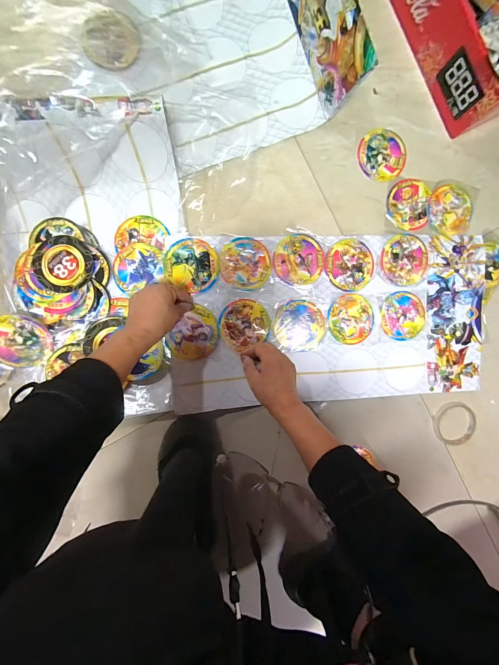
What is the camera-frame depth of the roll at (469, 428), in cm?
55.5
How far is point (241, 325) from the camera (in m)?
0.501
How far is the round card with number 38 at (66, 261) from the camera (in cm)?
46.1
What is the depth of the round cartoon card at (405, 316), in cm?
53.4
